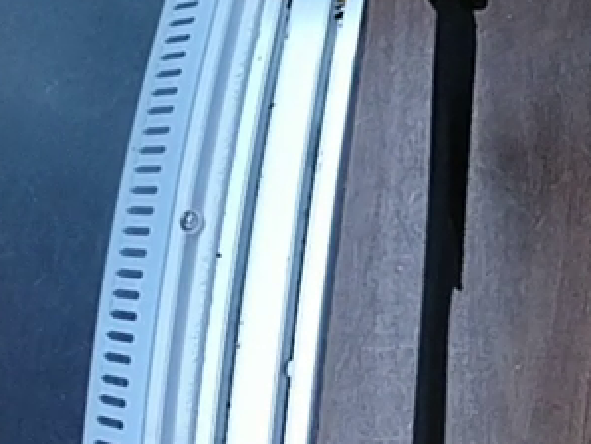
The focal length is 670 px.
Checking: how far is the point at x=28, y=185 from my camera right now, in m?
0.39 m

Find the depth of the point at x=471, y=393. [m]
0.26 m

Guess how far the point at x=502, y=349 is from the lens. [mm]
256 mm

